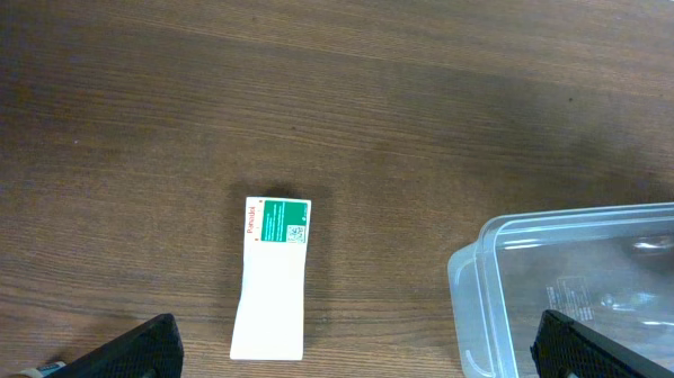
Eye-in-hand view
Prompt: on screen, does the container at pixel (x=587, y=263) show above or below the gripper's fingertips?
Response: Above.

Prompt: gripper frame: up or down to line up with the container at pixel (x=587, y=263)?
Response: Down.

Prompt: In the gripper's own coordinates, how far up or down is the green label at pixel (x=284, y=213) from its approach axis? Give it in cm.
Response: Down by 6.1 cm.

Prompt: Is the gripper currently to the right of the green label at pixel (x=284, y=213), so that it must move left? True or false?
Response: True.

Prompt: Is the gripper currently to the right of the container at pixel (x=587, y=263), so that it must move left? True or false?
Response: False.

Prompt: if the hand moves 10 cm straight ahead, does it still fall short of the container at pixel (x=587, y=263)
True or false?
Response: True.

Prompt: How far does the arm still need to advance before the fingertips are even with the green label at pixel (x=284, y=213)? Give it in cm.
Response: ~18.3 cm.

